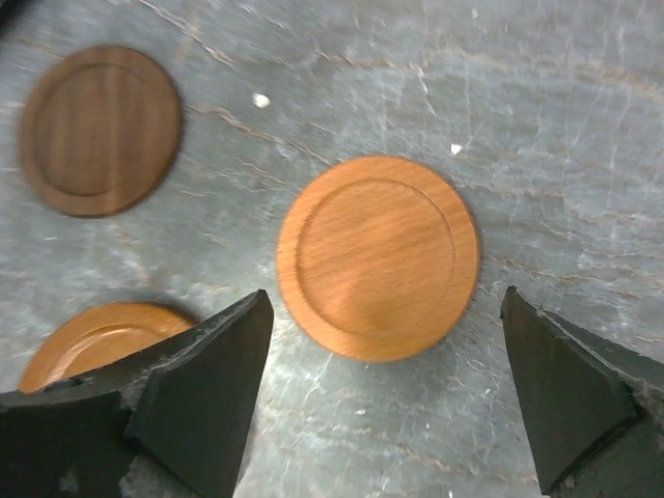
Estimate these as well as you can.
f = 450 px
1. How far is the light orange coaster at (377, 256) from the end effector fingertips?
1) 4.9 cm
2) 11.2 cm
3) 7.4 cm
1
